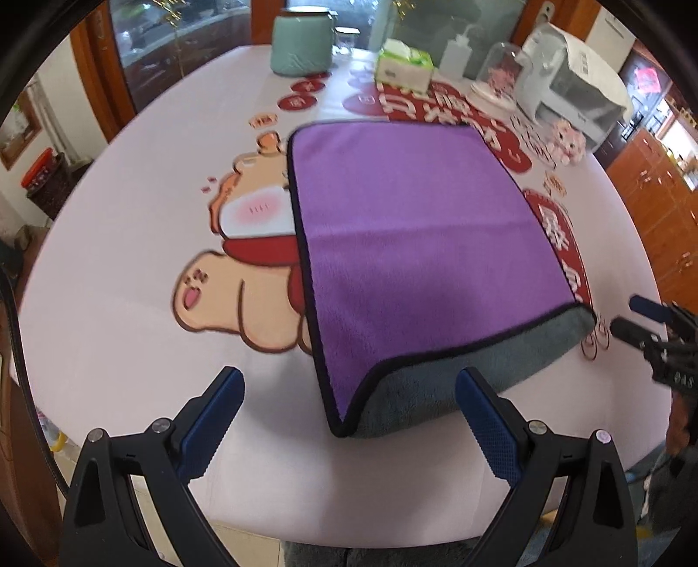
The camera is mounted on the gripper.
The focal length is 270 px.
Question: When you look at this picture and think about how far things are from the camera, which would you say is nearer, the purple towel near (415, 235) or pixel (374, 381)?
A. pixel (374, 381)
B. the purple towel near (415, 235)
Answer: A.

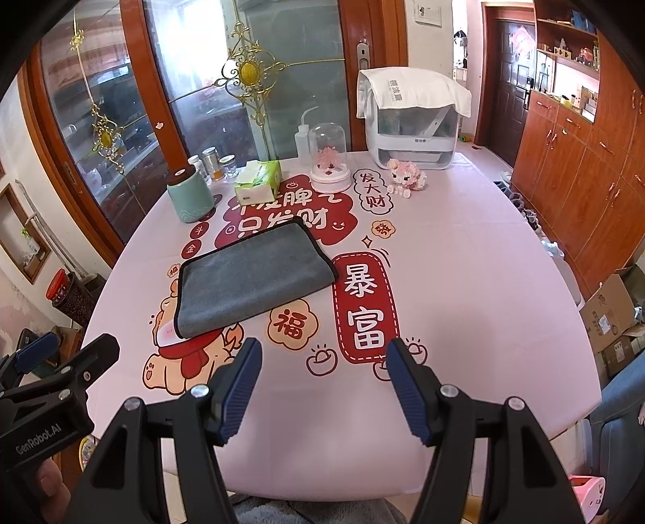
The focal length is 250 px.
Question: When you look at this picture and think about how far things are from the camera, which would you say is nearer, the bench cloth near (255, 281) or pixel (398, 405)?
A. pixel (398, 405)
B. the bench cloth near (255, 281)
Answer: A.

